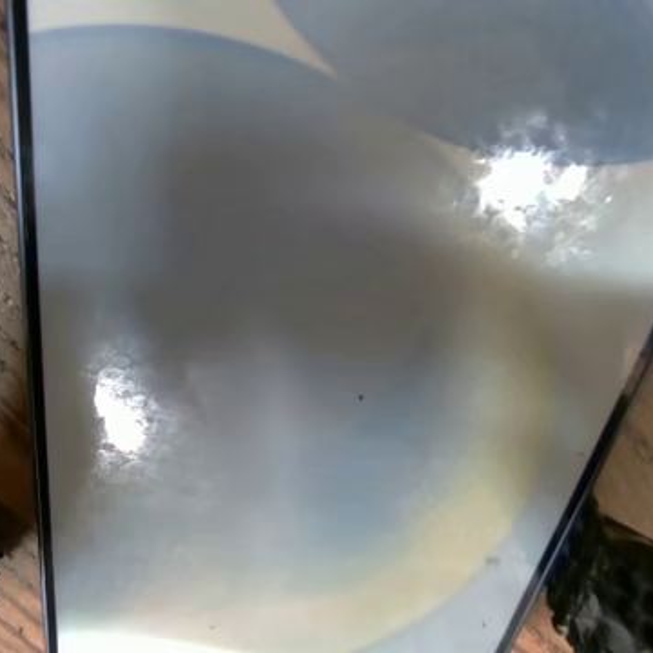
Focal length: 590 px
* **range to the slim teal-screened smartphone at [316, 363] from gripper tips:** 3 centimetres
